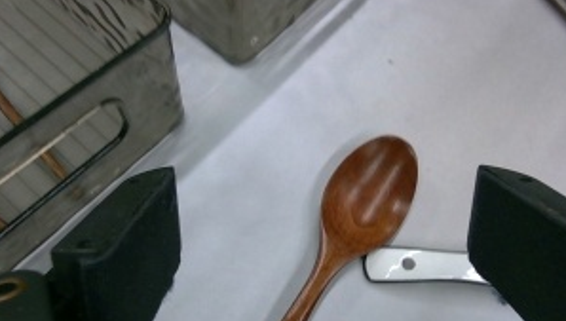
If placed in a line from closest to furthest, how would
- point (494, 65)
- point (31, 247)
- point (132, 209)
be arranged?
point (132, 209), point (31, 247), point (494, 65)

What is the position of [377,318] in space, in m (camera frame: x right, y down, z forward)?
(0.045, 0.075, 0.193)

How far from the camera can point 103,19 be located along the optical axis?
208 mm

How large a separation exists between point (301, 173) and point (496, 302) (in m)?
0.118

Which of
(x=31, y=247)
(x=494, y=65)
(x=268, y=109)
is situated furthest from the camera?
(x=494, y=65)

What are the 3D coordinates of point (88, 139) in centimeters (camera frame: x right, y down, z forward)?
(-9.8, -1.1, 21.0)

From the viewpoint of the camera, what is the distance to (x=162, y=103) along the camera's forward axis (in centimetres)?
19.1

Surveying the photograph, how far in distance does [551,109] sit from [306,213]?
173 mm

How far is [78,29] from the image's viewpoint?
237 millimetres

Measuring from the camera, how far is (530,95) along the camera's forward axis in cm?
25.6

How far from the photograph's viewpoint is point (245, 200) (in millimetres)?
209

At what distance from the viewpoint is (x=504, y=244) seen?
84 millimetres

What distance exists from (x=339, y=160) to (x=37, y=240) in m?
0.149

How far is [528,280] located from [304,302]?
120 mm

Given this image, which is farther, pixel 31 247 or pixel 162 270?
pixel 31 247

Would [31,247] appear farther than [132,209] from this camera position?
Yes

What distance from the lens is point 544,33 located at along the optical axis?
11.01 inches

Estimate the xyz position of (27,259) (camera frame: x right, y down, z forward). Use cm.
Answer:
(-11.5, 4.5, 18.8)

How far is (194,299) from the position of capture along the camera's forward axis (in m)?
0.188

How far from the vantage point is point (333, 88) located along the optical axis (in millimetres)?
242

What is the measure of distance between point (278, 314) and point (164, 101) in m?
0.111

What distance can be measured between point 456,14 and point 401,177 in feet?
0.467

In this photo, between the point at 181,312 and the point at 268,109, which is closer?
the point at 181,312
